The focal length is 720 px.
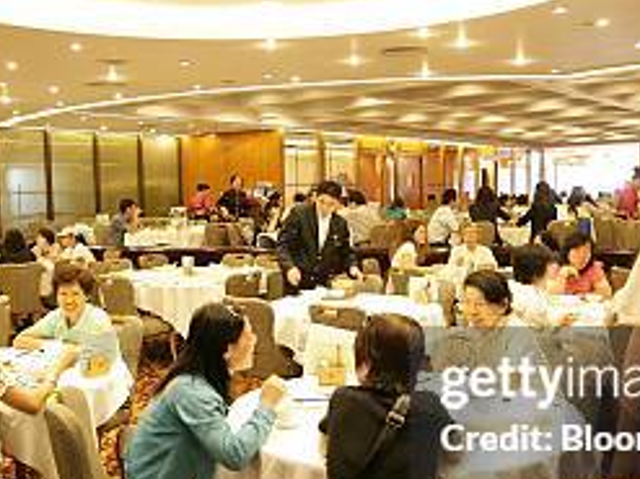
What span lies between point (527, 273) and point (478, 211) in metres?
6.93

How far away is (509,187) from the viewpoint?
36.1 meters

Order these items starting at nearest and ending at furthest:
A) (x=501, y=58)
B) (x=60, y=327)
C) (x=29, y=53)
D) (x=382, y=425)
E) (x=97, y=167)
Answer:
(x=382, y=425), (x=60, y=327), (x=29, y=53), (x=501, y=58), (x=97, y=167)

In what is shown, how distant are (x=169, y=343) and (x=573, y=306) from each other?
436 cm

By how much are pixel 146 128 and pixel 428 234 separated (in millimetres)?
11951

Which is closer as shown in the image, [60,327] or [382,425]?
[382,425]

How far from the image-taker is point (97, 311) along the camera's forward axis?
4042mm

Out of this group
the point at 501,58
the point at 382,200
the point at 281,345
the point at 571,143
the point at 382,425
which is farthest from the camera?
the point at 571,143

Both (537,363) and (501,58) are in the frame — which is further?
(501,58)

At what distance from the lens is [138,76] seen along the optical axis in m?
10.9

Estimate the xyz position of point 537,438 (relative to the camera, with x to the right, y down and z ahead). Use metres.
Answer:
(0.80, 0.74, 2.75)

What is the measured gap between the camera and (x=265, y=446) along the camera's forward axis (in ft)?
8.50

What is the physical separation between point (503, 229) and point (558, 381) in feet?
37.4

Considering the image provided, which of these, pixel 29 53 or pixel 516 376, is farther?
pixel 29 53

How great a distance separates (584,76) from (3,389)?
11491 millimetres

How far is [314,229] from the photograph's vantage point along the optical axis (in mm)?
6521

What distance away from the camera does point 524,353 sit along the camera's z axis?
3.61m

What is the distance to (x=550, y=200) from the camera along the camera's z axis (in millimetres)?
11066

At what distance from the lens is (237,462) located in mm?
2448

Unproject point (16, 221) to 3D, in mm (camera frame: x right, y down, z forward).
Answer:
(-8569, -515, 19710)

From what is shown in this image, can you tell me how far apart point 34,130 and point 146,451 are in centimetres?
1893

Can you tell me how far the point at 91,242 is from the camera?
14620 millimetres

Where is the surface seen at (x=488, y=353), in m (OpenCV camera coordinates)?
(0.80, 0.55, 3.57)
